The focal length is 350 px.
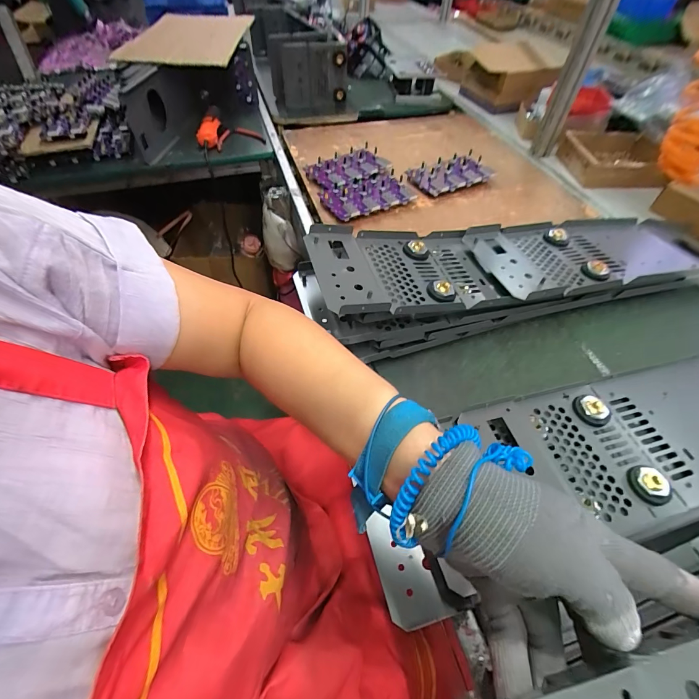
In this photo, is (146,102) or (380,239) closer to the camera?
(380,239)

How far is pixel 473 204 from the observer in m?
0.76

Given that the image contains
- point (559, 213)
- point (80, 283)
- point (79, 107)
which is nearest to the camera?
point (80, 283)

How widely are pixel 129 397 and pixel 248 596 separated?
17.8 centimetres

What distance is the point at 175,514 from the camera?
0.22 meters

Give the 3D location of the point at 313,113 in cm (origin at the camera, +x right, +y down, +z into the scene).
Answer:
(-10.1, -66.0, 98.6)

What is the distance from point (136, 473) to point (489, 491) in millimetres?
202

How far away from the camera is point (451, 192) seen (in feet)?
2.54

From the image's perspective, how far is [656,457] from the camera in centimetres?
37.7

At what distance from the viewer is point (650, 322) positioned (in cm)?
55.6

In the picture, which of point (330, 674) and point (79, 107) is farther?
point (79, 107)

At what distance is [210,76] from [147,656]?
1156 millimetres

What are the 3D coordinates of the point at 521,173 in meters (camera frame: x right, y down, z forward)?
(0.407, -0.417, 0.833)

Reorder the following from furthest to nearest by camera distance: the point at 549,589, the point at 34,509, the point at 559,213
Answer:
the point at 559,213, the point at 34,509, the point at 549,589

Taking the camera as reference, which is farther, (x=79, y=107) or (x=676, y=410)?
(x=79, y=107)

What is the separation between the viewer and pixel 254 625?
25.9 cm

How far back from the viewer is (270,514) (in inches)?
14.00

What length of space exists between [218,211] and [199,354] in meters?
1.31

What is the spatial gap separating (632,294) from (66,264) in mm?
684

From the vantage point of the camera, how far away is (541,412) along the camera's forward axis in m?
0.40

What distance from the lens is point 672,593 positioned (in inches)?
6.69

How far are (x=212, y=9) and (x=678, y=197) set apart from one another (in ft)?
4.94

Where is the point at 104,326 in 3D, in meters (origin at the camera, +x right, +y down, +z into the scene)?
(-0.150, -0.014, 0.215)
